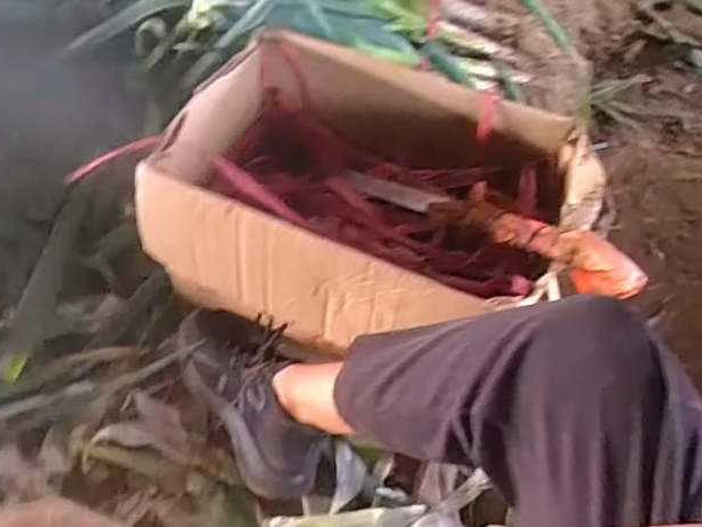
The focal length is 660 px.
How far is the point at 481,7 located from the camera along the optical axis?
1.006m

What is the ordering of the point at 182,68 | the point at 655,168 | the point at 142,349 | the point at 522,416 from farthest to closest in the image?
the point at 655,168 > the point at 182,68 > the point at 142,349 > the point at 522,416

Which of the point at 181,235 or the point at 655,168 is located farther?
the point at 655,168

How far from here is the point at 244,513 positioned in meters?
0.700

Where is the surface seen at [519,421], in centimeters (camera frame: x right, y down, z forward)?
(11.0, 10.3, 43.1)

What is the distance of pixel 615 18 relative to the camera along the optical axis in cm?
144.2

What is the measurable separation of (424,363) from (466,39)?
69.7 cm

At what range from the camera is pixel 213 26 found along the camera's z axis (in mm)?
870

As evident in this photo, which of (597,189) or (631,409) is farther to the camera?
(597,189)

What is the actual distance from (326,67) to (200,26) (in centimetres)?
17.5

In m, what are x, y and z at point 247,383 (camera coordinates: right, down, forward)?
(-0.113, 0.131, 0.720)

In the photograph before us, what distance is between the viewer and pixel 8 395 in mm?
774

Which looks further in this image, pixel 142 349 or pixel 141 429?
pixel 142 349

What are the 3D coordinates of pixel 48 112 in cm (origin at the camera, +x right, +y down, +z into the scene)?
(-43.2, -21.5, 93.4)

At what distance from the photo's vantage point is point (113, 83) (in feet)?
3.047

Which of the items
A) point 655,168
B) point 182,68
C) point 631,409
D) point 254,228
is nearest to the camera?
point 631,409

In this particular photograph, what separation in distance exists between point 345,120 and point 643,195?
1.726ft

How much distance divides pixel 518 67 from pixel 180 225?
63.8cm

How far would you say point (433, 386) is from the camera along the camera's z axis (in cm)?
51.7

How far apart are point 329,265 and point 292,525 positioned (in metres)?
0.270

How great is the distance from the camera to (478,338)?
0.468 metres

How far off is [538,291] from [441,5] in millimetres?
571

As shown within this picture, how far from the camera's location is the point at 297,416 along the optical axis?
2.220 ft
